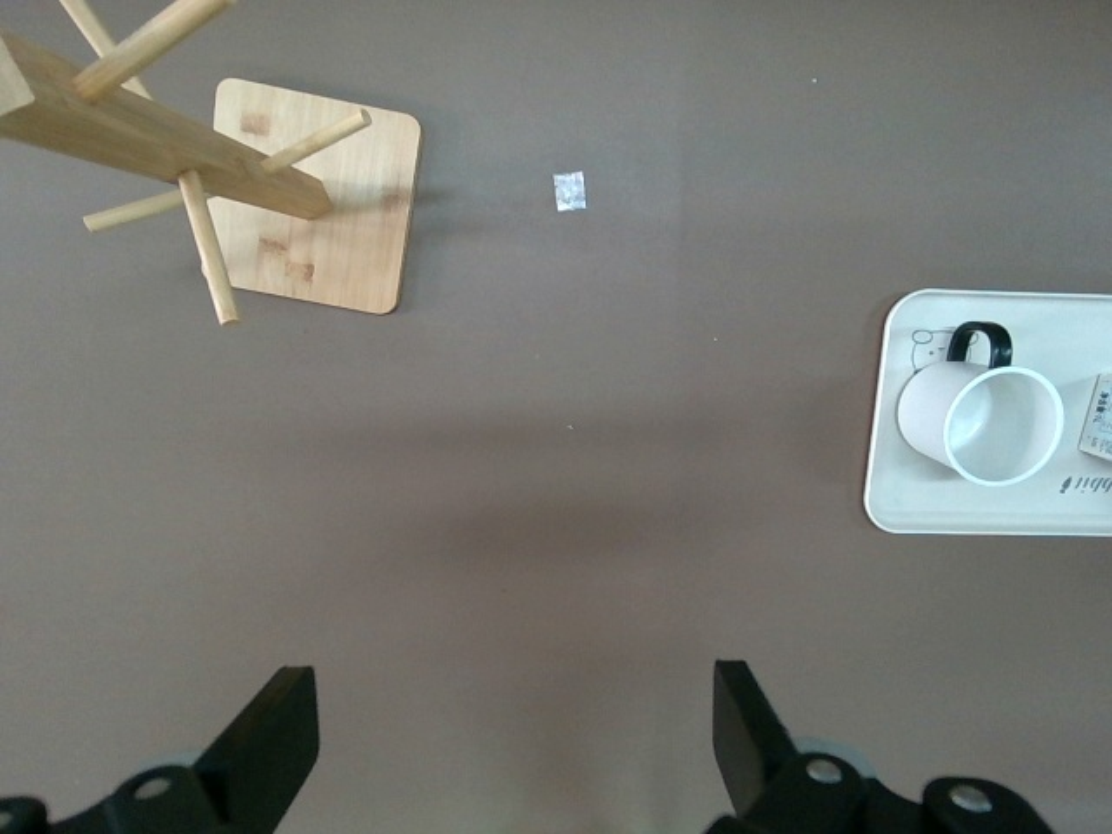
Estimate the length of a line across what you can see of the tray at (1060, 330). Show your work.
Real size ≈ 22.1 cm
Edges: (987, 534), (992, 293)
Size in pixels = √((992 - 987)² + (534 - 293)²) = 241 px
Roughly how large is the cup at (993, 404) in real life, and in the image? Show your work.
Real size ≈ 9.4 cm
Edges: (941, 463), (1025, 369)
Size in pixels = √((1025 - 941)² + (463 - 369)²) = 126 px
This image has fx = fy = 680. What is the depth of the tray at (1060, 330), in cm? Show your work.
Distance from the camera = focal length × real size / size in pixels = 680 × 22.1 / 241 = 62.4 cm
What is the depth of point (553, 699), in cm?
64.7
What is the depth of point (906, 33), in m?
0.536
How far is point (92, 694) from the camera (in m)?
0.634
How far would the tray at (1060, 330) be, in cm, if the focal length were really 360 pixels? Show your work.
Distance from the camera = focal length × real size / size in pixels = 360 × 22.1 / 241 = 33.0 cm
